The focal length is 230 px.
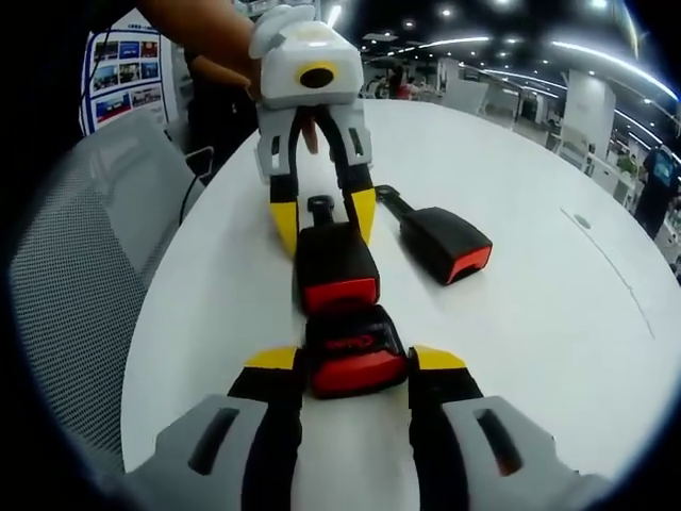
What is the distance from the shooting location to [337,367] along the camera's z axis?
0.098 m

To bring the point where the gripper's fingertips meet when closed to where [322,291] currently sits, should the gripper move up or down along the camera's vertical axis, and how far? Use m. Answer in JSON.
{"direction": "up", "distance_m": 0.039}

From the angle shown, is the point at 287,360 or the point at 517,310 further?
the point at 517,310

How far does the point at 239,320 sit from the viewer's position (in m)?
0.145

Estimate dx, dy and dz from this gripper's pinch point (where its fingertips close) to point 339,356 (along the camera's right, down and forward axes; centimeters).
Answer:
(-0.8, -1.1, -2.3)

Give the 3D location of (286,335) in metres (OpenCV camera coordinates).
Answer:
(-0.040, 0.056, 0.139)

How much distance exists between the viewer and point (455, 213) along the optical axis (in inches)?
9.48

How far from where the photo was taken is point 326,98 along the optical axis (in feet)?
0.461

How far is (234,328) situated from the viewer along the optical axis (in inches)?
5.53

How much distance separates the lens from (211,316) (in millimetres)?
147

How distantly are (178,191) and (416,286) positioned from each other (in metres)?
0.352

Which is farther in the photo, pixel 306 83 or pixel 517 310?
pixel 517 310

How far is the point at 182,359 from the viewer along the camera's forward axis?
0.384 feet

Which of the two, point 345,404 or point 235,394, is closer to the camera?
point 235,394

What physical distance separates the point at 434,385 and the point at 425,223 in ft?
0.441

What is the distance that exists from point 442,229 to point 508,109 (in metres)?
5.559

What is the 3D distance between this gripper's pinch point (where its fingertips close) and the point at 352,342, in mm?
25

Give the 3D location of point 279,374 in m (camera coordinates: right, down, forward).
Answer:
(-0.028, 0.049, 0.078)

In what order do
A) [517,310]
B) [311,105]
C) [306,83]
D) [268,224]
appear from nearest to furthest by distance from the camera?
[306,83] < [517,310] < [311,105] < [268,224]

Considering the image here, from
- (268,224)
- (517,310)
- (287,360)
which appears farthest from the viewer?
(268,224)

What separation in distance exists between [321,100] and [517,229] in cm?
25.7

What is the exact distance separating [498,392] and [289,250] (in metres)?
0.188

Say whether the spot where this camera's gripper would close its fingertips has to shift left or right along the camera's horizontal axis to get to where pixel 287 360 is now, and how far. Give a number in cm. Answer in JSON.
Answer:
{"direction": "left", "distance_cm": 3.1}

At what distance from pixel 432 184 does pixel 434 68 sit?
5.468 m

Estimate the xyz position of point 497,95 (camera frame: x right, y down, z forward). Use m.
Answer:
(3.439, -3.592, 3.333)

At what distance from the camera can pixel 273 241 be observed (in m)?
0.210

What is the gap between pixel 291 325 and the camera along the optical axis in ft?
0.474
